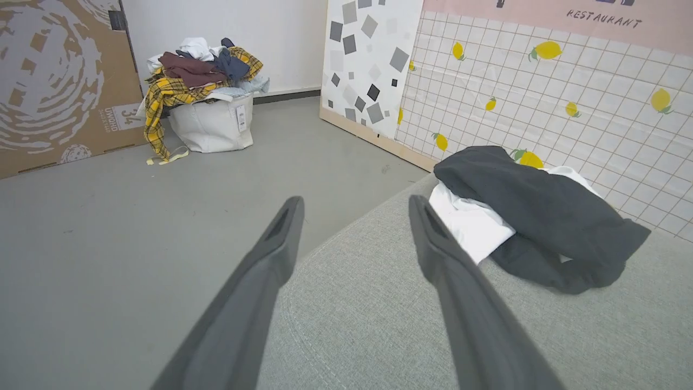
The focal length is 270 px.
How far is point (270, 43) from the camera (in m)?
1.629
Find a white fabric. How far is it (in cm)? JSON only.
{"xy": [203, 122], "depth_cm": 112.3}
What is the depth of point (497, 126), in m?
0.970
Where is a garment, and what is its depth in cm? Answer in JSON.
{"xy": [566, 223], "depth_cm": 27.1}
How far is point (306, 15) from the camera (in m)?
1.675
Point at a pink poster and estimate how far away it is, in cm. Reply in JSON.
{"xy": [593, 17], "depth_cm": 69.8}
